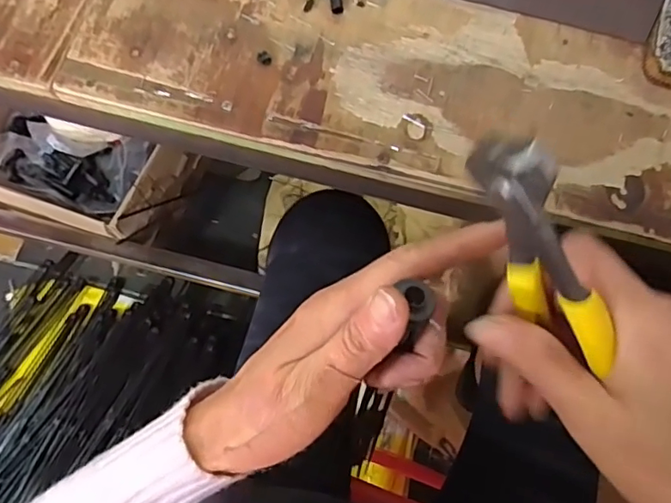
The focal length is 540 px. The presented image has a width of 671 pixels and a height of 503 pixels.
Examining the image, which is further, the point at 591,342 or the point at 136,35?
the point at 136,35

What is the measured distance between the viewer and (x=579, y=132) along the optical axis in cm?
41.6

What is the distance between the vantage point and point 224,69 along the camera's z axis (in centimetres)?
44.4

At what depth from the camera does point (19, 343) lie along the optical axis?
42.74 inches

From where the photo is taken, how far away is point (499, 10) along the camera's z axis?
454 mm

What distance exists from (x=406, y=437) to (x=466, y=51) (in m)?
0.771

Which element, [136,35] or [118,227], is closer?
[136,35]

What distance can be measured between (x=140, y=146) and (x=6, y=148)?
0.739 ft

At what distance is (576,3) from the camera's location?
1.477ft

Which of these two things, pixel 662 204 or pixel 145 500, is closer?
pixel 145 500

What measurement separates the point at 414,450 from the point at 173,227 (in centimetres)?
65.6

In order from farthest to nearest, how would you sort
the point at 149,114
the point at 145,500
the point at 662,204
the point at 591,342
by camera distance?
the point at 149,114, the point at 662,204, the point at 145,500, the point at 591,342

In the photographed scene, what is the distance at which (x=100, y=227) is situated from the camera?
989 mm

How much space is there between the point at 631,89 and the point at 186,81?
0.354 meters

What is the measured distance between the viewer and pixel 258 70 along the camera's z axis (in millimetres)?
444

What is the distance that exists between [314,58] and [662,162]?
28.6 cm

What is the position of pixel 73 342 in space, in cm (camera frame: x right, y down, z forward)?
(-49.8, 17.7, 108.6)

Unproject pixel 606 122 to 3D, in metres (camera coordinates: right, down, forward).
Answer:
(0.217, -0.103, 0.418)

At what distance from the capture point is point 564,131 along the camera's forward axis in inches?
16.37

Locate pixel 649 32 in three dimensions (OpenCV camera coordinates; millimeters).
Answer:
(261, -181, 435)

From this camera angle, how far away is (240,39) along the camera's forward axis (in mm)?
451

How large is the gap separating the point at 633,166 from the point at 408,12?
0.222 metres

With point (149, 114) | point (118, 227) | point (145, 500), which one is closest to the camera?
point (145, 500)
